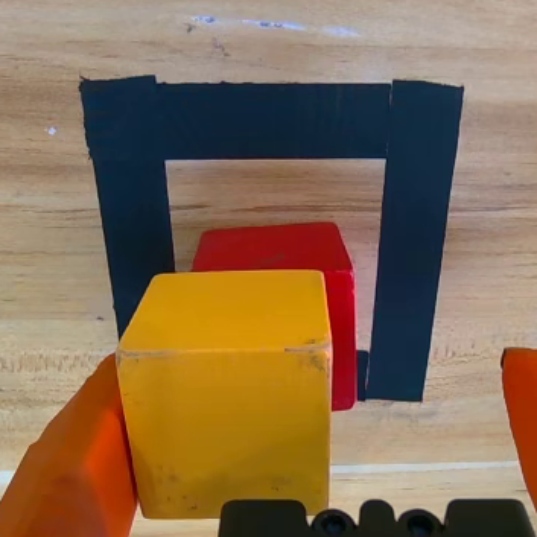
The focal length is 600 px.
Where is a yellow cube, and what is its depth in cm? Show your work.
Pixel: (225, 350)
Edge pixels: (121, 397), (328, 392)
Apparent size = sqrt((328 - 121)**2 + (397 - 392)**2) = 207 px
True size ~ 3.8 cm
Depth = focal length * true size / apparent size = 600 * 3.8 / 207 = 11.0 cm
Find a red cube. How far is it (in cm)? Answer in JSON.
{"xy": [314, 247], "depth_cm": 16.0}
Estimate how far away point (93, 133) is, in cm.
16.2
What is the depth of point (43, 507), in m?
0.090
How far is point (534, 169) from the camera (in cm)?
17.3
